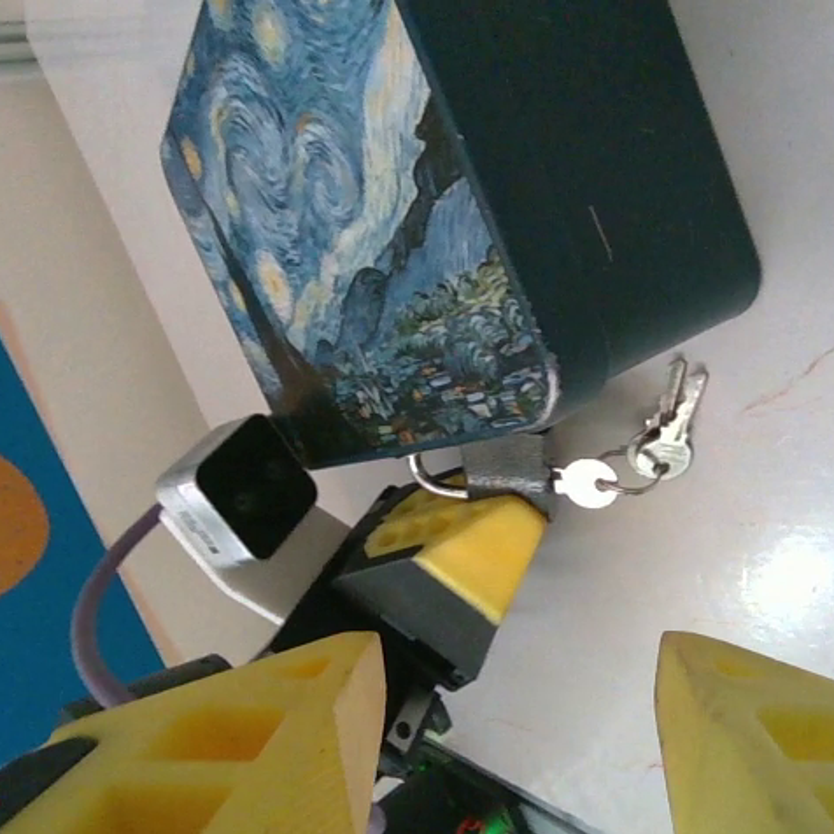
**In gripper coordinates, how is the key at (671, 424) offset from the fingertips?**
right: 4.7 cm, down: 2.3 cm, forward: 11.8 cm

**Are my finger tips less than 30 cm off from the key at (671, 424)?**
yes

